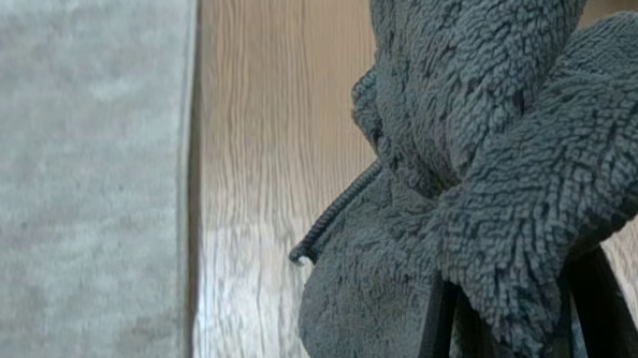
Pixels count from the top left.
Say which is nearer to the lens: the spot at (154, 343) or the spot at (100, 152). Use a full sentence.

Of the two, the spot at (154, 343) and the spot at (100, 152), the one nearest the camera is the spot at (154, 343).

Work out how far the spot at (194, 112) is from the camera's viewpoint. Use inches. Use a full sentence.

Along the camera's viewing axis, the spot at (194, 112) is 35.3 in out.

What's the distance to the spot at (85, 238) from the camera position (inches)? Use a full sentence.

The camera sees the spot at (85, 238) at a depth of 32.8 in.

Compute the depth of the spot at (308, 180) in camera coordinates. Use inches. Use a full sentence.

From the lens, the spot at (308, 180) is about 32.4 in away.

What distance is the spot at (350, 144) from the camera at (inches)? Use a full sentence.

Measured from the camera, the spot at (350, 144) is 32.9 in away.

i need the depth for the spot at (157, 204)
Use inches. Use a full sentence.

From the lens, the spot at (157, 204) is about 33.0 in away.

